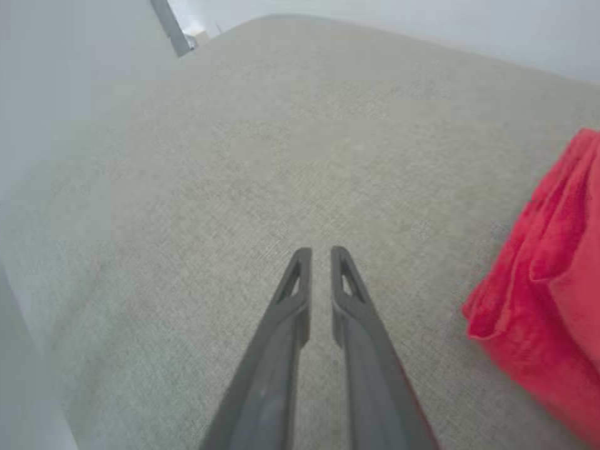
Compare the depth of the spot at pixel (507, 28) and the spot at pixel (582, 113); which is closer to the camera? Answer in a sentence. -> Checking the spot at pixel (507, 28) against the spot at pixel (582, 113), the one with less depth is the spot at pixel (582, 113).
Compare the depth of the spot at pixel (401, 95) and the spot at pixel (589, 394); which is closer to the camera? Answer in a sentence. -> Checking the spot at pixel (401, 95) against the spot at pixel (589, 394), the one with less depth is the spot at pixel (589, 394).
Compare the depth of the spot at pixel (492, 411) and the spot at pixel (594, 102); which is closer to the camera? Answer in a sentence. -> Checking the spot at pixel (492, 411) against the spot at pixel (594, 102), the one with less depth is the spot at pixel (492, 411).
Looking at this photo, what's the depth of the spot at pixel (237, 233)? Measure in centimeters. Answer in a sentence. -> In this image, the depth of the spot at pixel (237, 233) is roughly 22.1 cm.
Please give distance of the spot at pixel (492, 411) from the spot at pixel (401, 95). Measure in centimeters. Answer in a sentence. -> Measured in 3D, the distance from the spot at pixel (492, 411) to the spot at pixel (401, 95) is 24.4 cm.
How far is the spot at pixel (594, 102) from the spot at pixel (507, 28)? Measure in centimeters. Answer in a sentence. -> The vector from the spot at pixel (594, 102) to the spot at pixel (507, 28) has a length of 25.5 cm.
